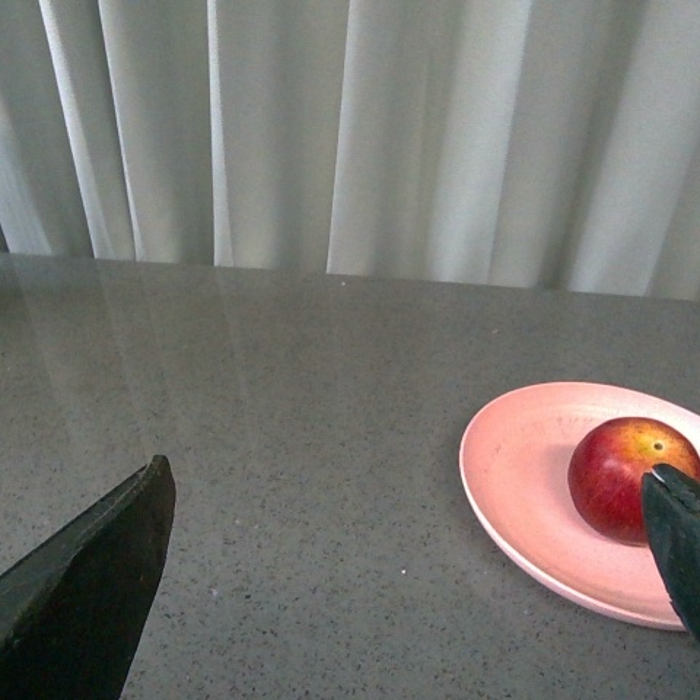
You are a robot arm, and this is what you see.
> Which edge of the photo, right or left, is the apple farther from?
Left
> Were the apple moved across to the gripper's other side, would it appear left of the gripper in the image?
Yes
